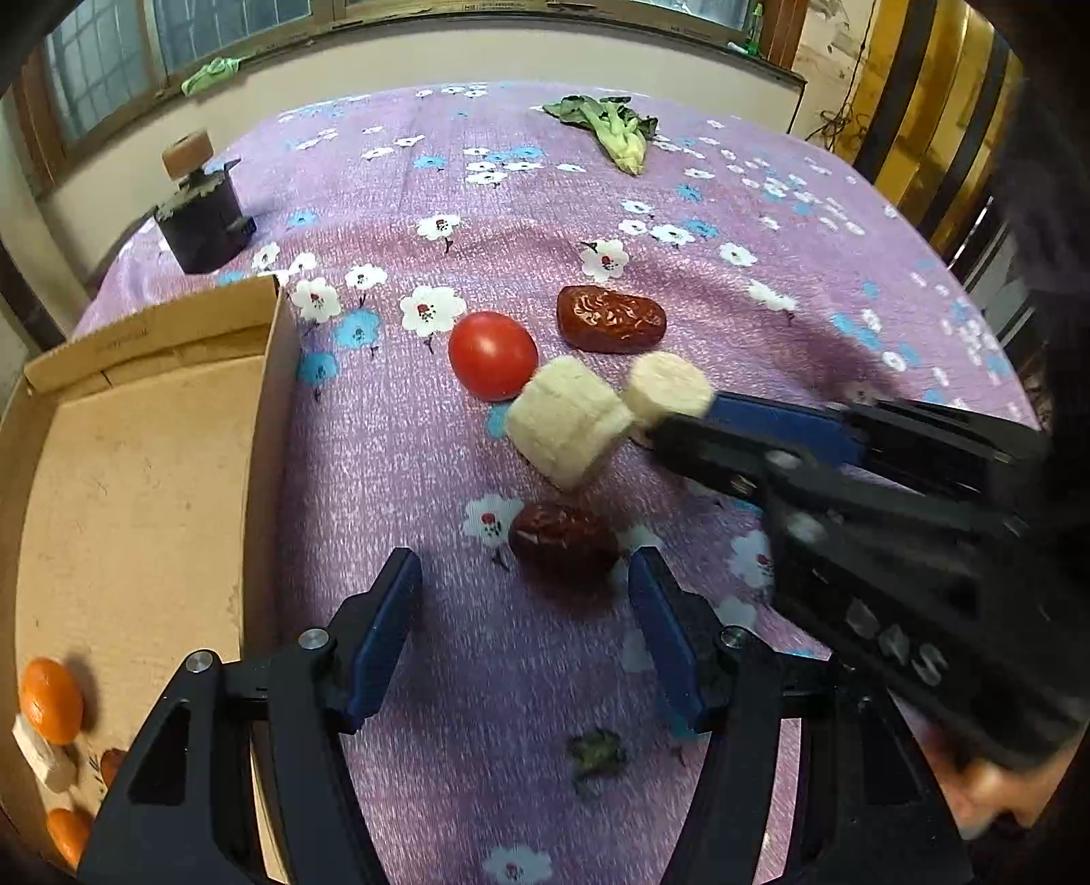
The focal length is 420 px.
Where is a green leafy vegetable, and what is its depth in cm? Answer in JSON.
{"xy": [613, 129], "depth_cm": 26.7}
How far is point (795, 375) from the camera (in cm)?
16.8
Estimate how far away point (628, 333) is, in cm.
15.2
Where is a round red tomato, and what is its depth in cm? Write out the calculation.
Location: (491, 355)
Endpoints: (466, 389), (514, 320)
Span in the image = √((514 - 466)² + (389 - 320)²) = 84 px
True span ≈ 2.9 cm
Depth = focal length · true span / span in the image = 420 · 2.9 / 84 = 14.5 cm
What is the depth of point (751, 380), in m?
0.160
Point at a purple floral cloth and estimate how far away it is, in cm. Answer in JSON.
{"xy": [749, 225], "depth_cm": 23.8}
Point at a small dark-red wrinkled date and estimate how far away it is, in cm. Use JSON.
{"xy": [561, 544], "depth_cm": 11.4}
